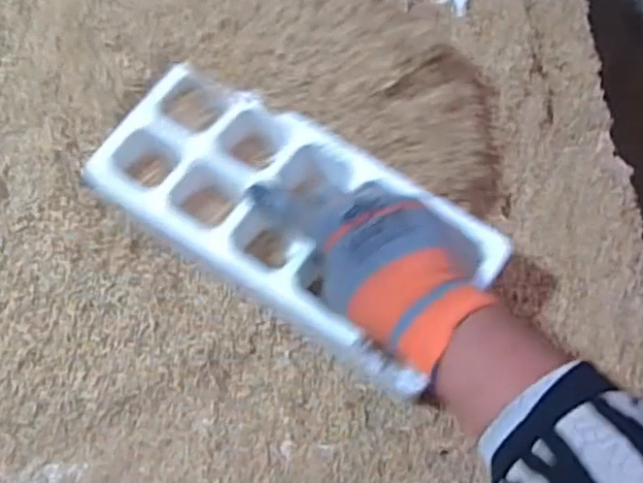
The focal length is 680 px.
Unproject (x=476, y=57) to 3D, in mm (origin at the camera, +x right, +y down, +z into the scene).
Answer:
(141, -168, 619)

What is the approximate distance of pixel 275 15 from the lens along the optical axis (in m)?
0.516

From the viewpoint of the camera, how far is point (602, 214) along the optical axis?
579 mm

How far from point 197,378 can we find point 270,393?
0.058m

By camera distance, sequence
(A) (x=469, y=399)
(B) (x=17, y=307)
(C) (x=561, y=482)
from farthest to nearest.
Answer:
(B) (x=17, y=307) → (A) (x=469, y=399) → (C) (x=561, y=482)

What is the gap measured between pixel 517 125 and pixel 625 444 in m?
0.347

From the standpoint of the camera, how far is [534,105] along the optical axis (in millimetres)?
617

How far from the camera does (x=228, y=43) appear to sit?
0.514 meters

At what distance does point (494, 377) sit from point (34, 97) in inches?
17.52

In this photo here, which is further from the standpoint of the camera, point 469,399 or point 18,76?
point 18,76

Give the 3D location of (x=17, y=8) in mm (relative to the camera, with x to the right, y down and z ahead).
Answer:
(-269, -206, 601)

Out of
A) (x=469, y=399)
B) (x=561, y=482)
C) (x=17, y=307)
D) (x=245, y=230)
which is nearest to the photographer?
(x=561, y=482)

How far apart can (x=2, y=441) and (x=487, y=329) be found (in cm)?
36.7

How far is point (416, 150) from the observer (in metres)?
0.518

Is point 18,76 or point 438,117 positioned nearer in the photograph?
point 438,117

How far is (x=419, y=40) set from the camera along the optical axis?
0.518 m

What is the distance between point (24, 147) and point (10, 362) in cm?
18.6

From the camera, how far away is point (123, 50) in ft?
1.780

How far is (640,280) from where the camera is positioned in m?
0.562

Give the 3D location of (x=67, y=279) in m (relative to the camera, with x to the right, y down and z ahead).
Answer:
(-0.204, 0.030, 0.544)

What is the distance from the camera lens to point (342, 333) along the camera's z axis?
457 millimetres

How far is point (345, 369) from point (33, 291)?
0.842ft

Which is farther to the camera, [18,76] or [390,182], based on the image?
[18,76]
